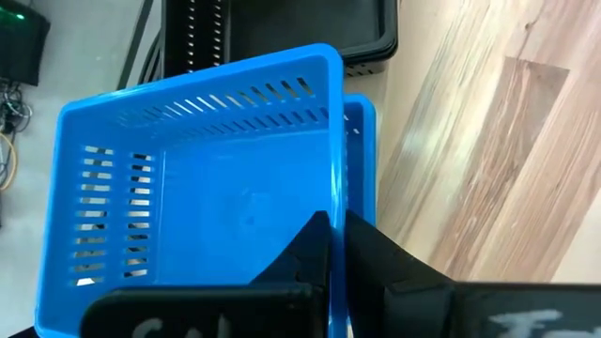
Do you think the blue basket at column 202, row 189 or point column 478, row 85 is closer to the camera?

The blue basket at column 202, row 189

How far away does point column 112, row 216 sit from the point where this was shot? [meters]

Roughly 0.177 m

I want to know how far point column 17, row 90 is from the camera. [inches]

Roughly 92.4 in

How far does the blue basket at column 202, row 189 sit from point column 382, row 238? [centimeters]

Roughly 13.5 cm

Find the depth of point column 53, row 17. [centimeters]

Roughly 227.3 cm

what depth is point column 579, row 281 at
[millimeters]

Roughly 196 mm

